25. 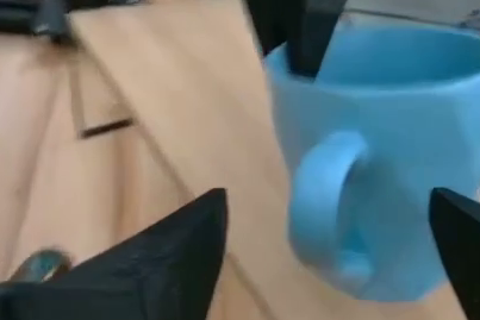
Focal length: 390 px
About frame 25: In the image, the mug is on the right.
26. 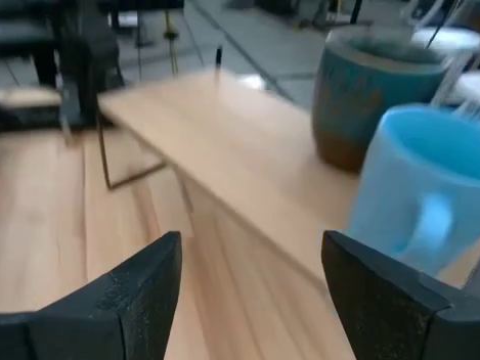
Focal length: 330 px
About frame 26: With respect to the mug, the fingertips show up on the left side of the frame.
